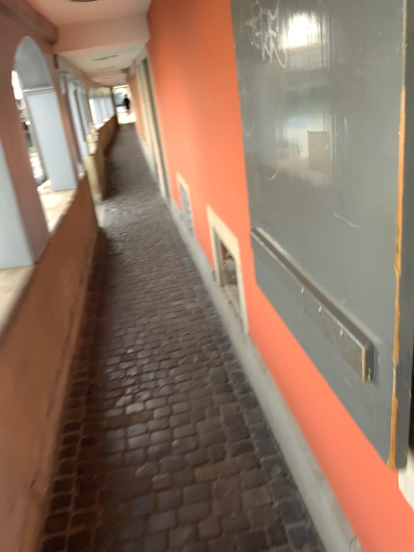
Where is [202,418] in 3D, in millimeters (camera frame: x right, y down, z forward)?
(-16, 717, 2240)

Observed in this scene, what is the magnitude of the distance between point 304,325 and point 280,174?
0.37 m

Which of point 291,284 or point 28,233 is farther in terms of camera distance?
point 28,233

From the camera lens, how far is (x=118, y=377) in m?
2.68

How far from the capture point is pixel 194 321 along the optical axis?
3.20 meters

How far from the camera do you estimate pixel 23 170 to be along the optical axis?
2.52 metres

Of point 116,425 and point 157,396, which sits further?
point 157,396

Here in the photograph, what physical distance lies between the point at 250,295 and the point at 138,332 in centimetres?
121

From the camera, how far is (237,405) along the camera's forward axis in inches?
90.2

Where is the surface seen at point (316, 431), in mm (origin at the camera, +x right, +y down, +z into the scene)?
(367, 533, 1531)

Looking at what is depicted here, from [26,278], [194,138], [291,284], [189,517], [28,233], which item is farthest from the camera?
[194,138]

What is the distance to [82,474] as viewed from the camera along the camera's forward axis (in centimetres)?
202

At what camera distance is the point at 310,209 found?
0.96m

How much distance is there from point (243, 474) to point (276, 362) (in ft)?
1.54

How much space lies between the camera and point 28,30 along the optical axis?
3.10 m

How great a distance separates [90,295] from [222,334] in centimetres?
138

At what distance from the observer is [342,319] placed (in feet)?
2.87

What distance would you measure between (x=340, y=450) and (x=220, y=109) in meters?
1.47

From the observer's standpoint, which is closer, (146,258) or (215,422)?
(215,422)

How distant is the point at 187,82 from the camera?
113 inches

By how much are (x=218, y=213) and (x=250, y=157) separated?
1.21 m

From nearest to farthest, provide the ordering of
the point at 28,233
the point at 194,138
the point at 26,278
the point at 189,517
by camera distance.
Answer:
1. the point at 189,517
2. the point at 26,278
3. the point at 28,233
4. the point at 194,138

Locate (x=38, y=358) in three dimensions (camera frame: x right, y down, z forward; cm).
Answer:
(-76, 40, 211)
